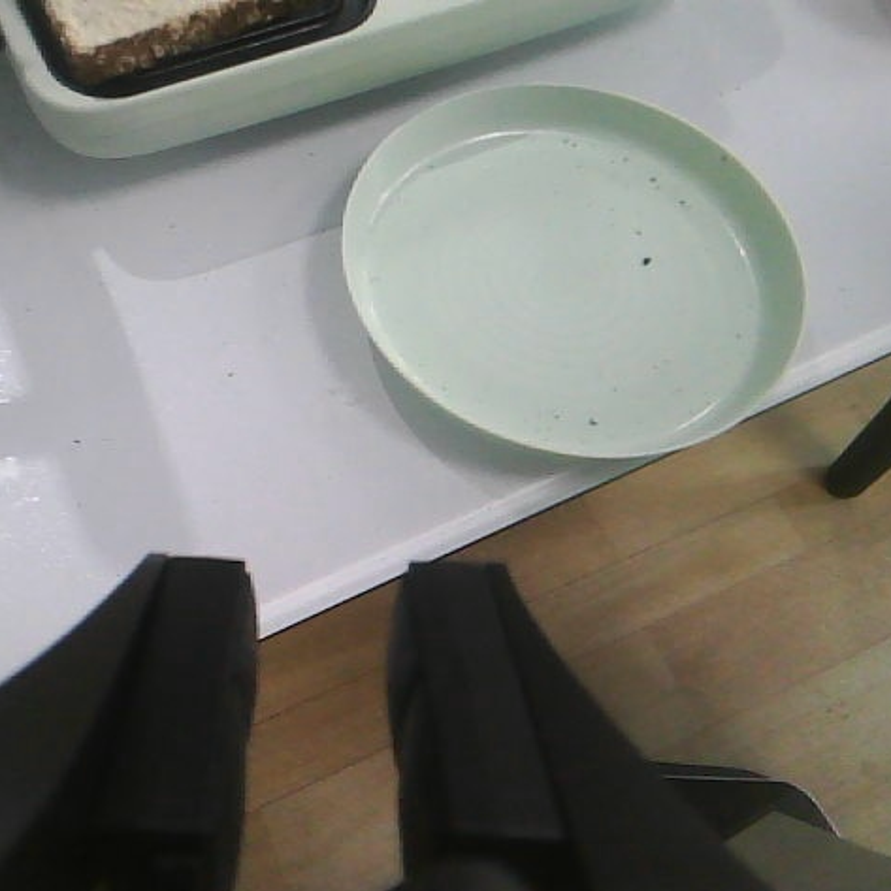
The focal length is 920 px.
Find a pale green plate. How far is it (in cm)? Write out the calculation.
Location: (573, 268)
Opposite edges: (345, 225), (801, 317)
Size in pixels = √((801 − 345)² + (317 − 225)²) = 465 px
Actual size ≈ 18.1 cm
Depth = focal length × actual size ÷ size in pixels = 920 × 18.1 ÷ 465 = 35.8 cm
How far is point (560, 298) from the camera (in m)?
0.375
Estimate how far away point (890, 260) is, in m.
0.397
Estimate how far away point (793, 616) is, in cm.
111.8
